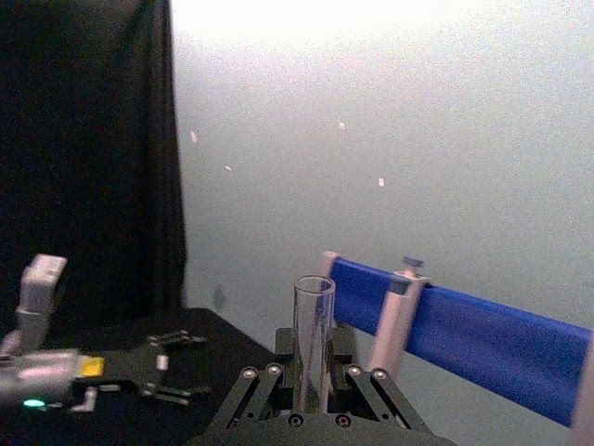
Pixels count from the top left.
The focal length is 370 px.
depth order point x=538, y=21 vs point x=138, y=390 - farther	Point x=138, y=390
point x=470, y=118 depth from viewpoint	41.0 centimeters
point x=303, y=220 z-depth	65.3 centimeters
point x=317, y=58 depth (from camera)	59.0 centimeters
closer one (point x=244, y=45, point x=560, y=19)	Point x=560, y=19
